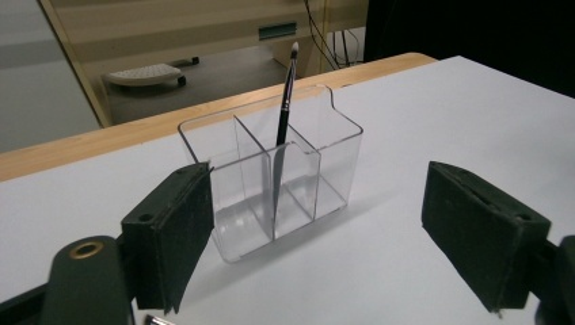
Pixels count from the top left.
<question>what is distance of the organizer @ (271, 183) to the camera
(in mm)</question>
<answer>That's 206 mm.</answer>
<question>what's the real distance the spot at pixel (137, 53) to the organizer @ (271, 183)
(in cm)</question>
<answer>Looks like 129.7 cm.</answer>
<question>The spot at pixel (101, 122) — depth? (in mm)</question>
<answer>Looks like 1298 mm.</answer>
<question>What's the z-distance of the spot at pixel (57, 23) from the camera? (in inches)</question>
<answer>It's about 40.9 in away.</answer>
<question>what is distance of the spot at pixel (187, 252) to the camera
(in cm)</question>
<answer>Close to 7.9 cm.</answer>
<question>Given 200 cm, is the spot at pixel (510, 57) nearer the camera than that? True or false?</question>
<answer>True</answer>
